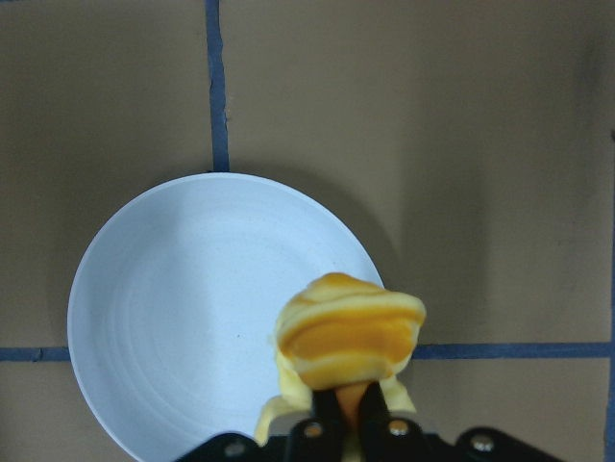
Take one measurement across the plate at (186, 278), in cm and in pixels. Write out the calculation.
Real size ~ 19.2 cm
Edges: (99, 421), (297, 191)
Size in pixels = sqrt((297 - 99)**2 + (421 - 191)**2) = 303 px
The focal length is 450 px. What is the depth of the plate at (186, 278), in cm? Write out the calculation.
Distance from the camera = focal length * real size / size in pixels = 450 * 19.2 / 303 = 28.5 cm
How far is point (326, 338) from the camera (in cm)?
14.0
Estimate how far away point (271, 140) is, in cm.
28.0
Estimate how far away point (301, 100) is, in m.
0.275
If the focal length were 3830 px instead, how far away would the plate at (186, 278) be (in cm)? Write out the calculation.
Distance from the camera = focal length * real size / size in pixels = 3830 * 19.2 / 303 = 242.7 cm
